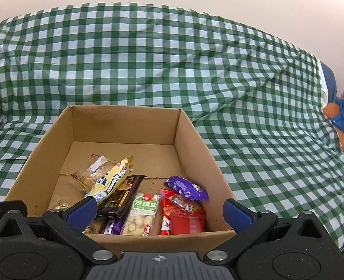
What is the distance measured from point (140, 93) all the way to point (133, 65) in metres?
0.10

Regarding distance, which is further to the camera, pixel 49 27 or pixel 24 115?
pixel 24 115

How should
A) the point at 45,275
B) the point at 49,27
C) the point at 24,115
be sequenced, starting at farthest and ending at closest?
the point at 24,115 → the point at 49,27 → the point at 45,275

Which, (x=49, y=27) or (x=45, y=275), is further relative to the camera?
(x=49, y=27)

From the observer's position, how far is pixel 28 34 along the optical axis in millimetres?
479

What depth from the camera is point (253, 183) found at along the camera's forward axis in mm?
454

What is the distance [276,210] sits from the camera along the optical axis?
37.6 centimetres

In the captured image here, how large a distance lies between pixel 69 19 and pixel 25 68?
0.747ft

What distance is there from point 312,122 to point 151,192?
952 mm

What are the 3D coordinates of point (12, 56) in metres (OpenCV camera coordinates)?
(-0.535, -0.302, 0.448)

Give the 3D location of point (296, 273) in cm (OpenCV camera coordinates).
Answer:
(3.9, 3.9, 3.9)

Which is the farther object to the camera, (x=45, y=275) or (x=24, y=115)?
(x=24, y=115)

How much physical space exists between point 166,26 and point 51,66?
0.42m

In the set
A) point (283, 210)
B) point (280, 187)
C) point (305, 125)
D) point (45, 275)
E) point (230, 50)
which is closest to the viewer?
point (45, 275)

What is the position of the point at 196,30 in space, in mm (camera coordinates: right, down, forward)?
(98, -416, 648)

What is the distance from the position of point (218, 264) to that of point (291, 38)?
1227 mm

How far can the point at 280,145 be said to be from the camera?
660 millimetres

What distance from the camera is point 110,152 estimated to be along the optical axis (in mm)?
433

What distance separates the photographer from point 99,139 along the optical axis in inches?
17.98

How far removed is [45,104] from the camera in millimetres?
563

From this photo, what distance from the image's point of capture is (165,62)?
642 millimetres

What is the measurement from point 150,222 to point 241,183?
11.03 inches

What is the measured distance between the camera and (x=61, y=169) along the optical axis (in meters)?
0.35
